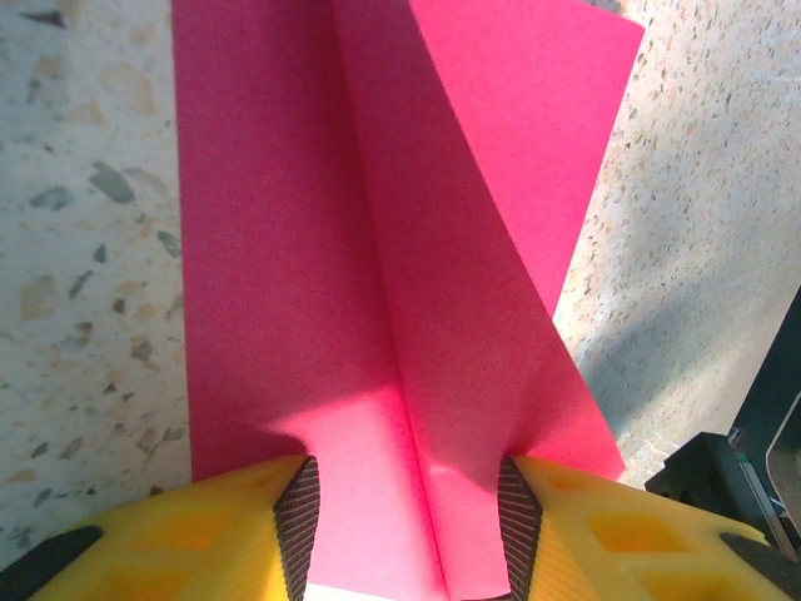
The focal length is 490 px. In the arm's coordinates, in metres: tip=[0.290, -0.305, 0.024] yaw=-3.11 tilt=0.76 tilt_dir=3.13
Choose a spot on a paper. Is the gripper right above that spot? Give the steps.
Paper: at (377, 243)
Where the gripper would land: (368, 446)
Gap right in the picture ≈ 0.003 m
Gap up in the picture ≈ 0.044 m
Picture right, in the arm's axes = (cos(yaw), sin(yaw)) = (cos(-3.11), sin(-3.11)) = (-1.000, -0.032)
Picture up, in the arm's axes = (-sin(yaw), cos(yaw)) = (0.032, -1.000)
Move = gap right × picture right + gap up × picture up = 0.003 × (-1.000, -0.032) + 0.044 × (0.032, -1.000) = (-0.002, -0.044) m
New position = tip + move = (0.290, -0.305) + (-0.002, -0.044) = (0.288, -0.349) m
Distance to move = √((-0.002)² + (-0.044)²) = 0.044 m
Lined up (within 0.02 m)? 0.044 ≥ 0.02, so no
